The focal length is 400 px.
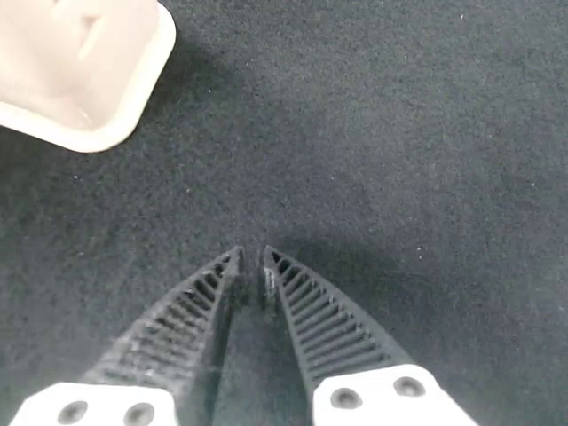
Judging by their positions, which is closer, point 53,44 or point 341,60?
point 53,44

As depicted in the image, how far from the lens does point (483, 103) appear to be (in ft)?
0.518

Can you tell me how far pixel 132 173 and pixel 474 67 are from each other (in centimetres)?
13.8

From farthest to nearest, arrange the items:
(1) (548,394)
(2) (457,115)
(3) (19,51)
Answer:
(2) (457,115), (1) (548,394), (3) (19,51)

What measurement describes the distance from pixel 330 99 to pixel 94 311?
0.111 m

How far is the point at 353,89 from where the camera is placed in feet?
0.512

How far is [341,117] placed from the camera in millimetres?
153

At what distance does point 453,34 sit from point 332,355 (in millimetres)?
142

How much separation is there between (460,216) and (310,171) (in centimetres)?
5.6

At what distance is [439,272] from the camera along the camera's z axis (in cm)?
14.0

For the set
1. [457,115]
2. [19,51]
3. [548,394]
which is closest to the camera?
[19,51]

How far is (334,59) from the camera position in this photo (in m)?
0.159

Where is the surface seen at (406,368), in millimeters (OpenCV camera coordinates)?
(25, 32, 81)

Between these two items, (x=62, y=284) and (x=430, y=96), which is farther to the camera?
(x=430, y=96)

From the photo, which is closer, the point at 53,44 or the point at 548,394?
the point at 53,44

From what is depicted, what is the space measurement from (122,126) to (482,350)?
0.470ft

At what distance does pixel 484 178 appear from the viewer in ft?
0.492

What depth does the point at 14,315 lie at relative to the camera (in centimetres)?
12.9

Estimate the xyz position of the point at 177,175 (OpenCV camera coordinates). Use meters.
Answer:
(-0.036, -0.011, 0.144)

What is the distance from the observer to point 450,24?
0.166 m

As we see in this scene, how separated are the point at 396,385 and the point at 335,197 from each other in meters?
0.077

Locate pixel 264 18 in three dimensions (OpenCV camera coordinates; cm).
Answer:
(-0.6, -7.5, 16.1)

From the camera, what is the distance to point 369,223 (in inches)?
5.64
